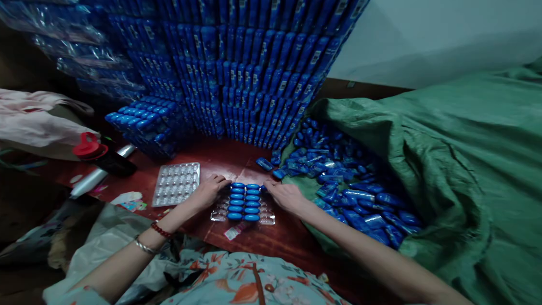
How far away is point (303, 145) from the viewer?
1.951ft

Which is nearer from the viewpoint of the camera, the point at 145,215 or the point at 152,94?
the point at 145,215

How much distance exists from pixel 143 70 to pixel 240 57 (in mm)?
281

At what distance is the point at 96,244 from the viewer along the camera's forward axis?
425mm

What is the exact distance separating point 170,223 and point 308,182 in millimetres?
409

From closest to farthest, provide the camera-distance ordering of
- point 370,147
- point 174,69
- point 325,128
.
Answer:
point 174,69 → point 370,147 → point 325,128

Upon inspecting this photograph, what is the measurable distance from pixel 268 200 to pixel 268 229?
9.5 cm

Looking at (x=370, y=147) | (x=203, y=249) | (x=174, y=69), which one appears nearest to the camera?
(x=174, y=69)

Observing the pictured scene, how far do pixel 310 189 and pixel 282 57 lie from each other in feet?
1.524

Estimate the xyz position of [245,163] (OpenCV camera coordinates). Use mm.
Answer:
(-95, 55, 538)

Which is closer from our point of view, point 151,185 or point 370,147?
point 151,185

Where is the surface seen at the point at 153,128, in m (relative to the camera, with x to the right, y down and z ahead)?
(-0.318, -0.086, 0.361)

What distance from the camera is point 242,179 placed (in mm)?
493

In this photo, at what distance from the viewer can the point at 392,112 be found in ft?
1.432

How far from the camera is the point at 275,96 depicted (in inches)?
14.92

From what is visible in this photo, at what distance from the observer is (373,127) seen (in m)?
0.453

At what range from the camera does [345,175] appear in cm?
52.3

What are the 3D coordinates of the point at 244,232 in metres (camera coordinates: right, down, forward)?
(-0.072, 0.277, 0.394)

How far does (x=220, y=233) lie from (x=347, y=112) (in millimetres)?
574

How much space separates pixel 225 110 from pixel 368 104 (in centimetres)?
41.4

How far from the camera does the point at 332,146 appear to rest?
1.938 ft

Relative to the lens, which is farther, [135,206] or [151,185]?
[151,185]

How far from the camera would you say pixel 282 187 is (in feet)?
1.238
